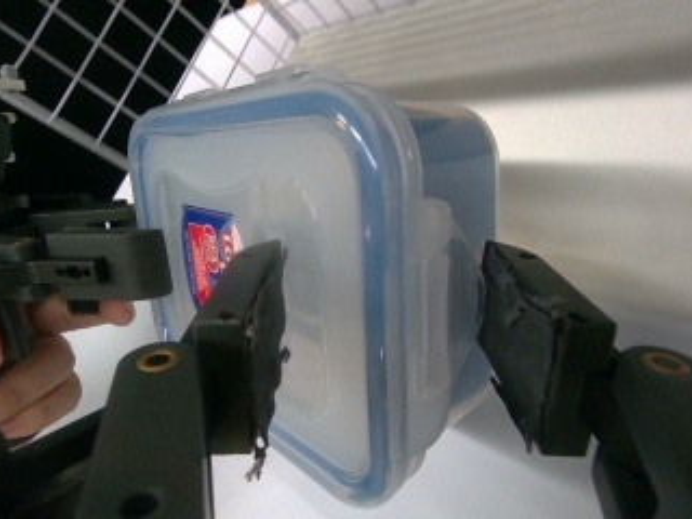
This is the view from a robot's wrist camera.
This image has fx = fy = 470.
how far is the container at (x=331, y=195) from point (x=487, y=117) in real life
I need it in cm. Looks like 14.7 centimetres.
what is distance between point (x=485, y=377) and point (x=411, y=35)
I need it in cm. About 21.6 centimetres, straight-line.
what is distance of the container at (x=331, y=195) to the camera
I need it in cm. I'd estimate 8.4 centimetres.
Is point (x=487, y=117) or point (x=411, y=35) the nearer one? point (x=487, y=117)
Between point (x=615, y=483) and point (x=314, y=260), which is further from where the shot was taken? Point (x=314, y=260) lies farther out.
If you stretched a string from point (x=314, y=260) straight to point (x=20, y=351), how long would it be in cm? Around 15.5 centimetres, point to point.
